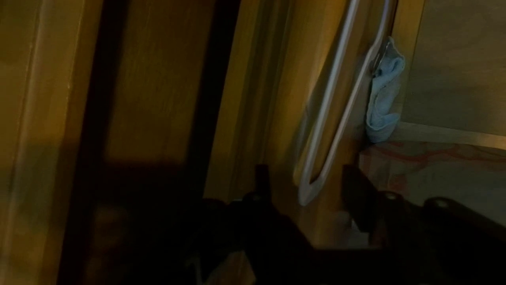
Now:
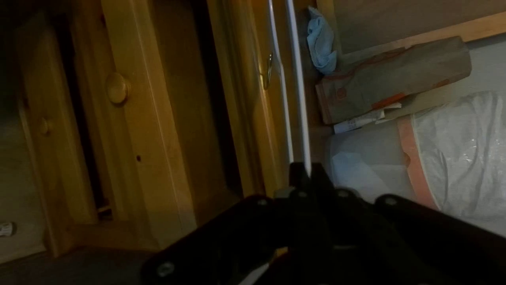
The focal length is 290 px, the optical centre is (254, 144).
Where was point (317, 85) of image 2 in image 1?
[362, 155]
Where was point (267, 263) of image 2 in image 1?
on the gripper
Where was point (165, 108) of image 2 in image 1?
[56, 106]
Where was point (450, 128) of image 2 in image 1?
out of view
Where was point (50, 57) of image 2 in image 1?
out of view
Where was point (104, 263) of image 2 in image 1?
out of view
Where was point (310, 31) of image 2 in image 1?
[379, 72]
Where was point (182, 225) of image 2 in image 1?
out of view
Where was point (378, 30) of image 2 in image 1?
[464, 110]
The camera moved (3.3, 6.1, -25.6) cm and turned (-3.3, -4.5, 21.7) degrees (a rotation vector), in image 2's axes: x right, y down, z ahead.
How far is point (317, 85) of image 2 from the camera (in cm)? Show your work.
In image 1: (362, 155)
Lens distortion: small
Corrected for the turn = (362, 155) rotated by (3.3, 4.5, -21.7) degrees = (382, 92)
Shift in x = 382 - 317 = 65 px
Pixels from centre = 382 - 254 = 128 px
Depth = (focal length × move right - pixels from centre × move ahead) / shift = (290 × 3.3 - 128 × (-25.6)) / 65 = (957 - (-3276.8)) / 65 = 4233.8 / 65 = 65.1 cm
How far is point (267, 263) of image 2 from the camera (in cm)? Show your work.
In image 1: it moves with the camera, so can't triangulate
Depth ≈ 11.9 cm
